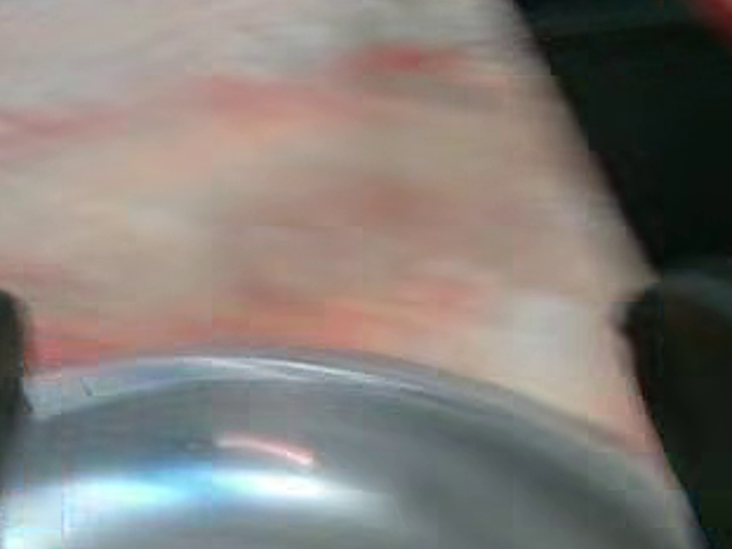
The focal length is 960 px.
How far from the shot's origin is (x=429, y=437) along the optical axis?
187 mm

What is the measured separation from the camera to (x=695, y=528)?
0.10m

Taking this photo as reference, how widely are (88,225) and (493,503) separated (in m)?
0.22

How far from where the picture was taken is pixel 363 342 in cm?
26.8

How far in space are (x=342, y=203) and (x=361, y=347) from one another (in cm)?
9.5

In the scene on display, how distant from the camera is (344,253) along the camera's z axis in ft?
1.03

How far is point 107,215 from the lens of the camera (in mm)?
353

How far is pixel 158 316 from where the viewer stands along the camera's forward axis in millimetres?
286

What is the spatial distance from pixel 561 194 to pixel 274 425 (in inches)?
7.18

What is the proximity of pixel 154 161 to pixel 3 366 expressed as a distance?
1.059 feet

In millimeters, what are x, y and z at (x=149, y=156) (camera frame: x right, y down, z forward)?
(-94, -51, 404)

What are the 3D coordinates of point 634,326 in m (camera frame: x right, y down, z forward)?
(0.027, 0.006, 0.104)

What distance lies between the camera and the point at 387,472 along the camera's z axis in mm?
188

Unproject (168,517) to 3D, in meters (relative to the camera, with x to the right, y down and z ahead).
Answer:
(-0.041, 0.050, 0.189)

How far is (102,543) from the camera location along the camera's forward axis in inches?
7.25

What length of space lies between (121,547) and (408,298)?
131mm

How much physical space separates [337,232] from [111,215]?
0.09 metres

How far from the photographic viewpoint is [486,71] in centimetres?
46.3
